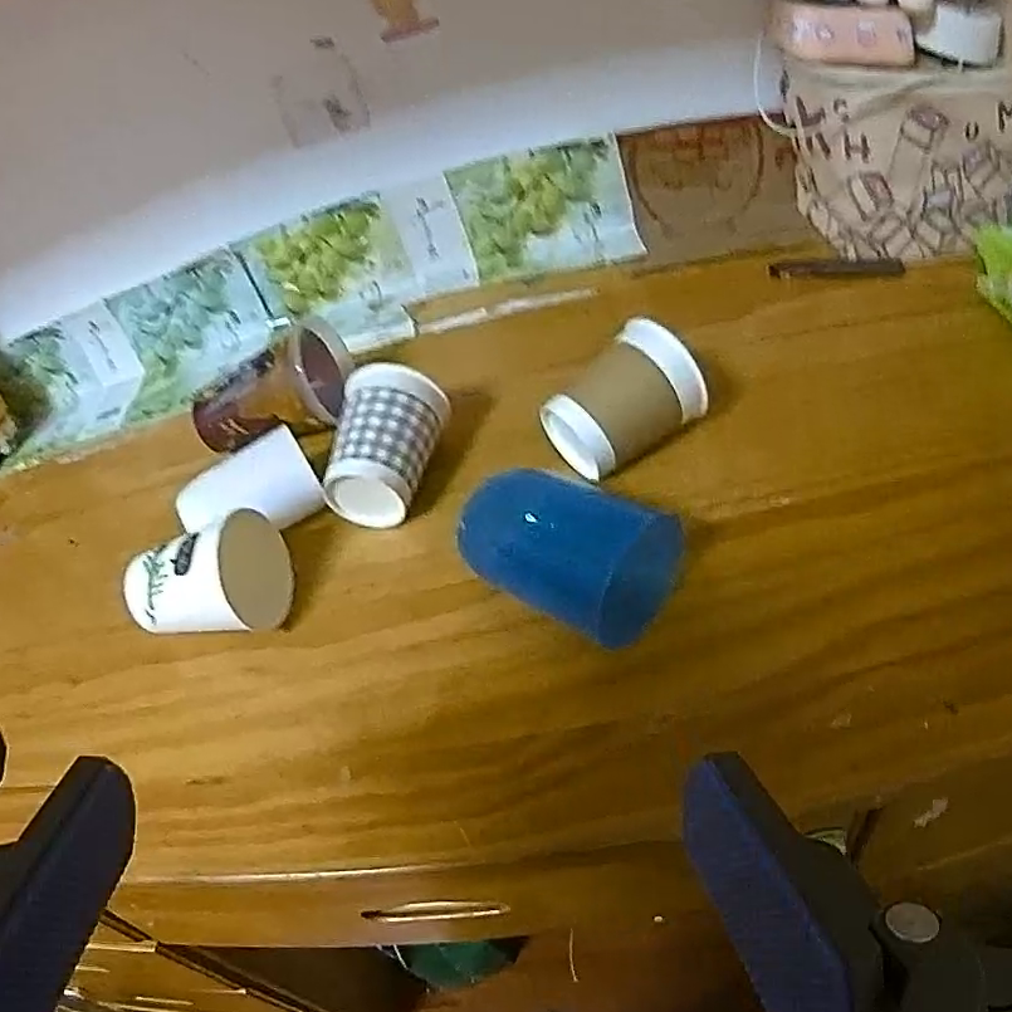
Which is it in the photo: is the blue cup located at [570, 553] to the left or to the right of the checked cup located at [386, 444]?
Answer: right
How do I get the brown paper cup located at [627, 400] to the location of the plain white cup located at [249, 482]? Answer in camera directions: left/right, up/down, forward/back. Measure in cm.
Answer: left 22.6 cm, down 4.1 cm, forward 6.6 cm
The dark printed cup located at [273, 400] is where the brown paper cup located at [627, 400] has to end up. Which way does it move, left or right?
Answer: left
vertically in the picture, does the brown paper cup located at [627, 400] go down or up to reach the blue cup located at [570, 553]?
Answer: down
